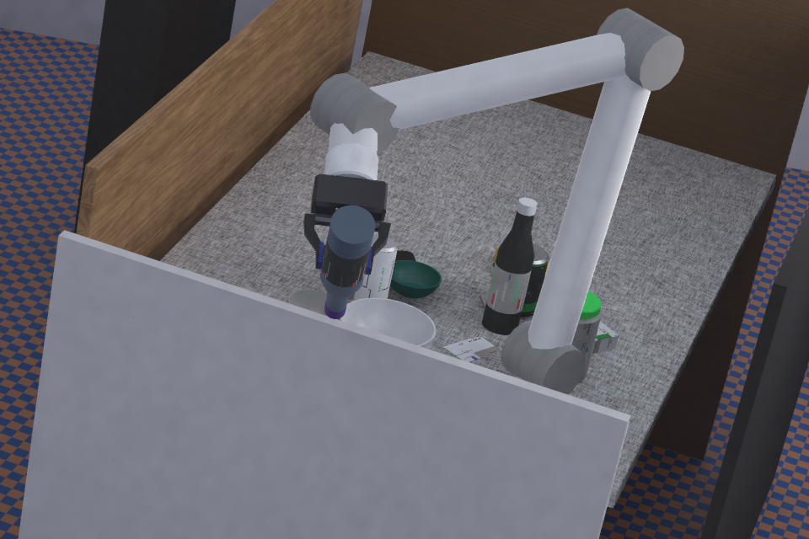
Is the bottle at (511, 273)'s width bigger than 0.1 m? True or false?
false
